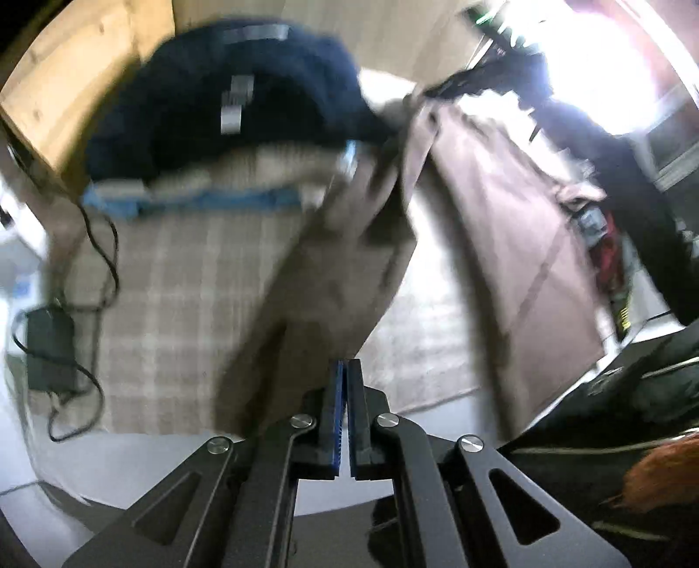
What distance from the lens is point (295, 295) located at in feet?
0.75

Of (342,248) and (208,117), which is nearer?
(208,117)

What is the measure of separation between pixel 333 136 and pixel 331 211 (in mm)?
76

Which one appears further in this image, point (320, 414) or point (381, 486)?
point (381, 486)

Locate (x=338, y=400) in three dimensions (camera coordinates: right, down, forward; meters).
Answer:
(-0.003, 0.037, 0.088)

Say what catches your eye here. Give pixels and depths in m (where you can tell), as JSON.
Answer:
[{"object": "plaid cloth", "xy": [175, 280], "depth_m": 0.209}, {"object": "brown long-sleeved garment", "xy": [503, 219], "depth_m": 0.333}, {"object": "black adapter", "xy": [48, 350]}]

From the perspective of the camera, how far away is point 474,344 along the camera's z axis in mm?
275

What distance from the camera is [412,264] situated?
0.28 m

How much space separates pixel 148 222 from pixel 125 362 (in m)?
0.14

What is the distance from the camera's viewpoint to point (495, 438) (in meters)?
0.24

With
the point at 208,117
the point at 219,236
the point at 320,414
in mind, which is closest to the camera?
the point at 320,414

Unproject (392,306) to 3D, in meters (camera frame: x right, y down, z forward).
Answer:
(0.043, 0.014, 0.259)

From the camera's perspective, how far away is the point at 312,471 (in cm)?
6.2

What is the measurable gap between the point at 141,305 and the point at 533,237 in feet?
1.69

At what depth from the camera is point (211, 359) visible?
20.1cm

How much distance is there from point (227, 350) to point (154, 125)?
0.21 meters

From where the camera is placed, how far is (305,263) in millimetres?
240

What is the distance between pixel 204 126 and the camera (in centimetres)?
16.7
